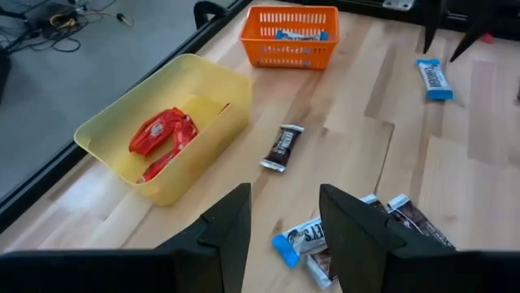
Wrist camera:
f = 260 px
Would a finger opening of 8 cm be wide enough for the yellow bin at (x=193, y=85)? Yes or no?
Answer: no
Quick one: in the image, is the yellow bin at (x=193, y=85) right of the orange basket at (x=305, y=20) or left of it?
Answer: left
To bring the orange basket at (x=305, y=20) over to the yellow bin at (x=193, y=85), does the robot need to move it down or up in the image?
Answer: down
